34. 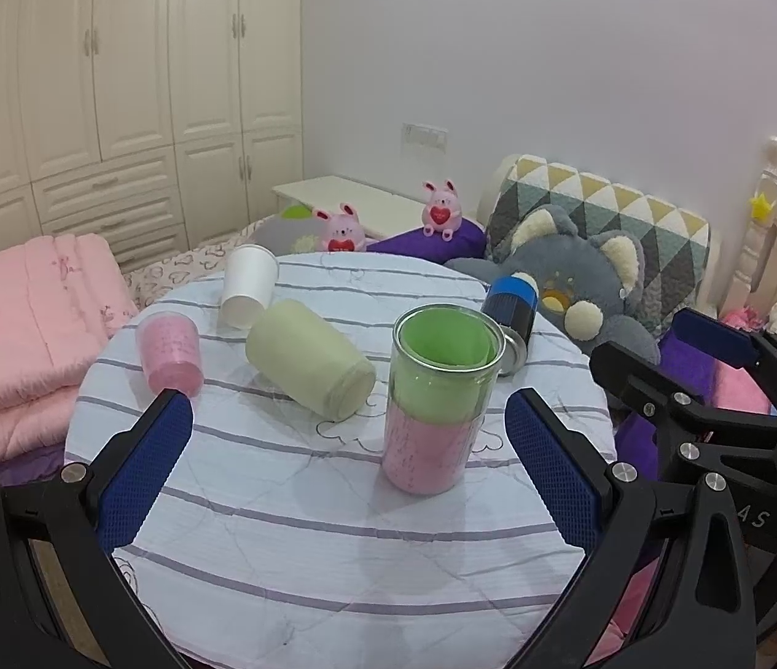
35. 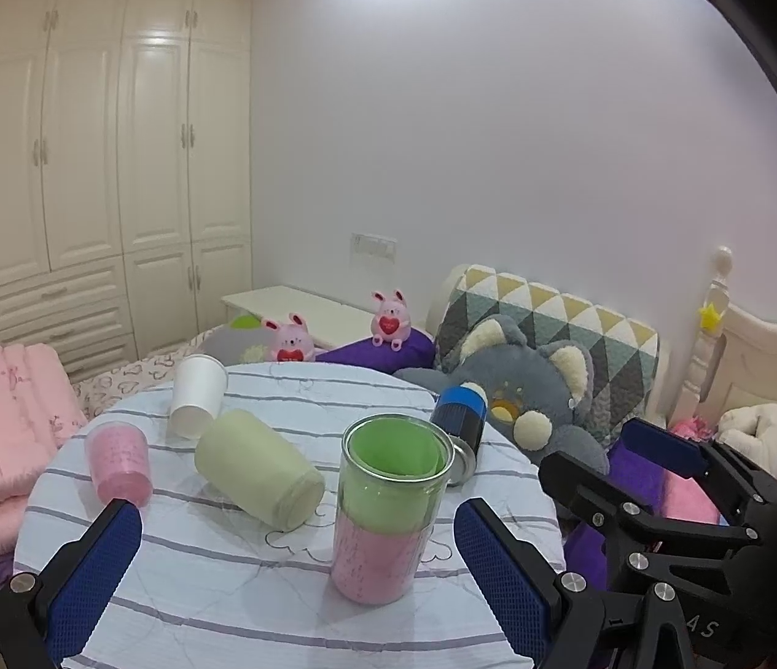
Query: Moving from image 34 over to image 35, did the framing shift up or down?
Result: Up
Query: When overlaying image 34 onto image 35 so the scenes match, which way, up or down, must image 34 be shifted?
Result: Down
